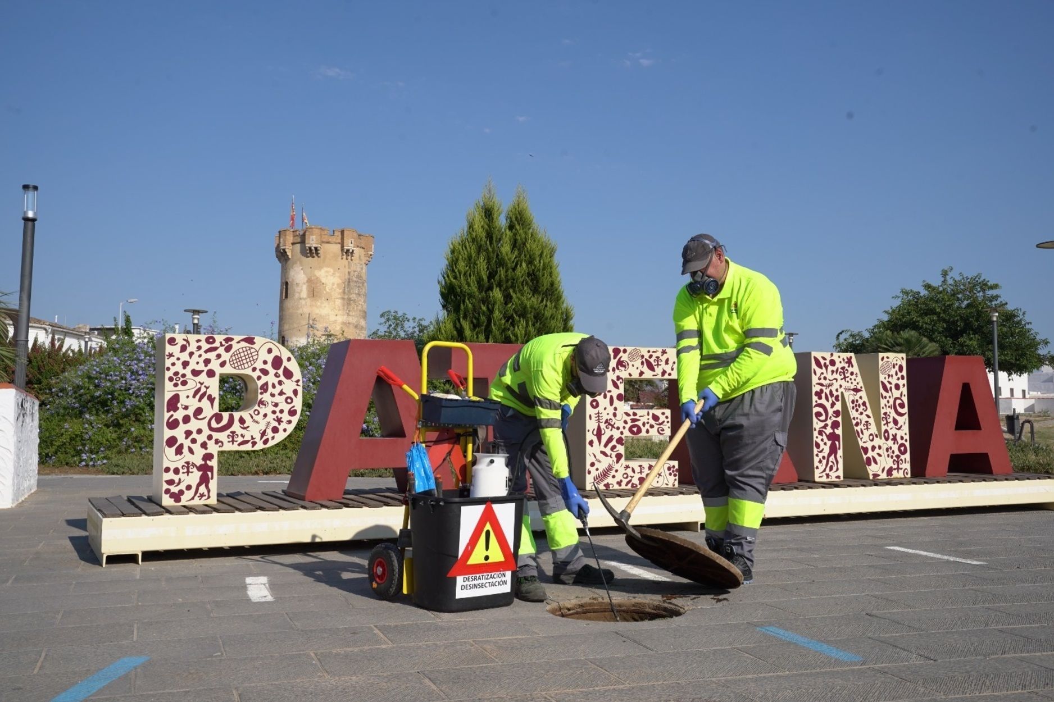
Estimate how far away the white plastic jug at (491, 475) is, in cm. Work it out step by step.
Edges: (489, 453), (489, 497)
Real span ≈ 27.3 cm
Apparent span = 497 - 453 = 44 px
Focal length ≈ 910 px
Distance = focal length · real span / apparent span = 910 · 27.3 / 44 = 564.6 cm
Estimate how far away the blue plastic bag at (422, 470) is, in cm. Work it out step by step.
Edges: (413, 442), (427, 491)
Real span ≈ 32.2 cm
Apparent span = √((427 - 413)² + (491 - 442)²) = 51 px
Distance = focal length · real span / apparent span = 910 · 32.2 / 51 = 574.5 cm
